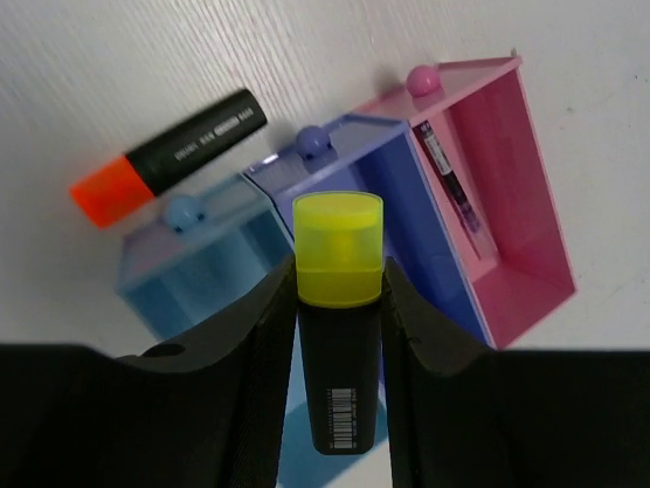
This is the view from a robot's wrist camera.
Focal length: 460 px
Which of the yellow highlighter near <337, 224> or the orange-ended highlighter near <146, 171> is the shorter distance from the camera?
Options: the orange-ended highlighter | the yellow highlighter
the yellow highlighter
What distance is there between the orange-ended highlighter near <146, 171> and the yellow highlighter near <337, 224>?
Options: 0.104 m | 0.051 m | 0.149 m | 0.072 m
0.149 m
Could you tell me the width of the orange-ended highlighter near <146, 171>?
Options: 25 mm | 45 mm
25 mm
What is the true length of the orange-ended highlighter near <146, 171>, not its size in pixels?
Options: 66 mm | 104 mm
104 mm
